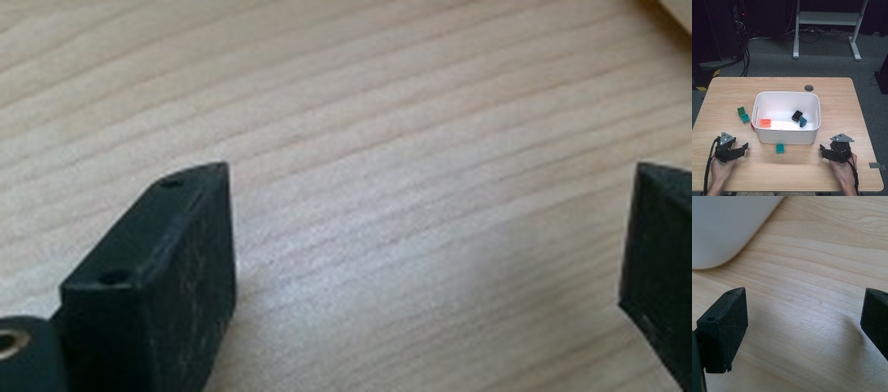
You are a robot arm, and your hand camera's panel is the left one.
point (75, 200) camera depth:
12 centimetres
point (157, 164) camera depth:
12 centimetres
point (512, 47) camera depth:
14 centimetres
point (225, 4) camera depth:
14 centimetres
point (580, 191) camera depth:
12 centimetres
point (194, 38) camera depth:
14 centimetres
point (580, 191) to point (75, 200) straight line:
9 centimetres
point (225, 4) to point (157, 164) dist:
4 centimetres
